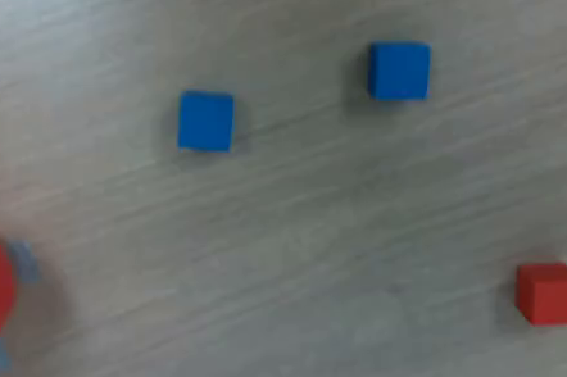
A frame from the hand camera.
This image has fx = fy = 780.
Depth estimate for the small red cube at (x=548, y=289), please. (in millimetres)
Approx. 411 mm
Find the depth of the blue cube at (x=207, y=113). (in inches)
Approx. 14.8 in
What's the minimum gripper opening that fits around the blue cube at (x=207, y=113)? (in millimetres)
Approx. 25 mm
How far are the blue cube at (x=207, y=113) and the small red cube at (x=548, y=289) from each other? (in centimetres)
Approx. 19.9 cm
